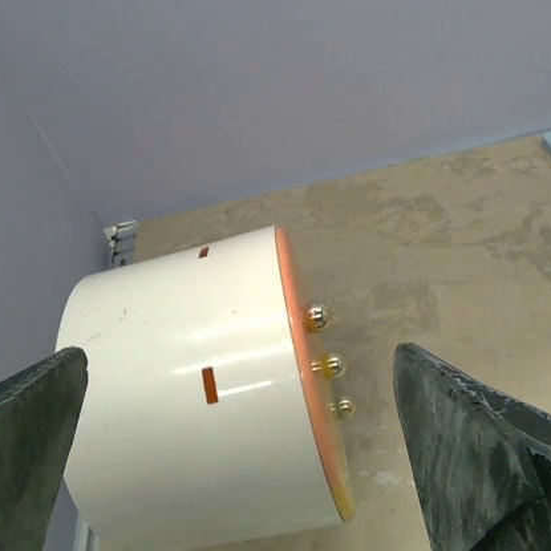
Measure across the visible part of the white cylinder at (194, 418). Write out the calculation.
Actual size: about 21.0 cm
Edge pixels: (162, 257), (220, 542)
Size in the image = sqrt((220 - 162)^2 + (542 - 257)^2) = 291 px
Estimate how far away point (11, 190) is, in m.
0.589
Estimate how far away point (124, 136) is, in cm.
71.3
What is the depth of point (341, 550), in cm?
45.9
